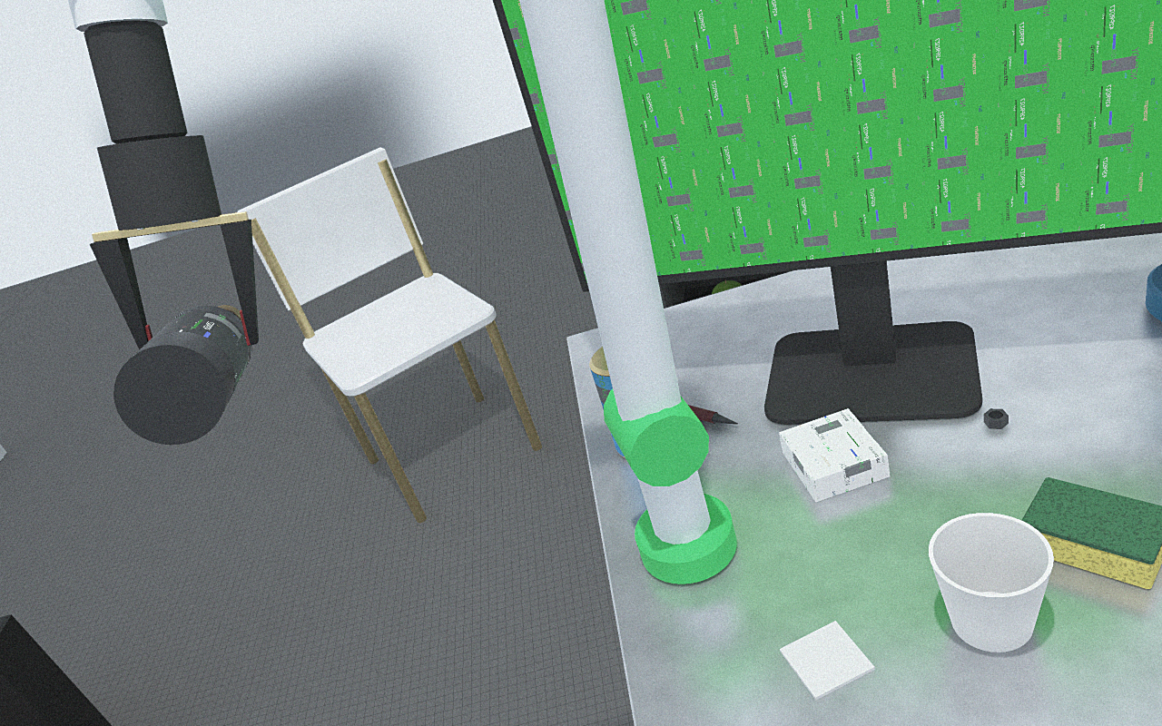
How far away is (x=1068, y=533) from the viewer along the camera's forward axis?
68.6cm

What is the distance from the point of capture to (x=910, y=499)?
80.5cm

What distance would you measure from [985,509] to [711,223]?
1.250ft

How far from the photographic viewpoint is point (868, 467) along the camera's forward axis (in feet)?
2.704

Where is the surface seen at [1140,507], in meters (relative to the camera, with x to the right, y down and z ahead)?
(0.441, 0.114, 0.688)

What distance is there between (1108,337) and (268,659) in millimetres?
1894

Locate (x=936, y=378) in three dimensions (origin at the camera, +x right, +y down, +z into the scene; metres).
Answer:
(0.375, 0.017, 0.922)

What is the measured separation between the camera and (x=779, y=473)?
882 mm

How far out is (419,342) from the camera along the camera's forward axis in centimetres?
221.5

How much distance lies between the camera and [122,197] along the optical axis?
1.826ft

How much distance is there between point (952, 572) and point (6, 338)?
5.097 m

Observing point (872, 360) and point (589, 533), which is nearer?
point (872, 360)

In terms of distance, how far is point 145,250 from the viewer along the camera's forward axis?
521.8cm

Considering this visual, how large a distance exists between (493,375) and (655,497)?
2.168 metres

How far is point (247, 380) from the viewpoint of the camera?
3.372 m

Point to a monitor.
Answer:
(874, 159)

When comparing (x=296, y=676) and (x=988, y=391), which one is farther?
(x=296, y=676)

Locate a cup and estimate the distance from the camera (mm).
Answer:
(991,568), 687 mm

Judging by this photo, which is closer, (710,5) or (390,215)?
(710,5)
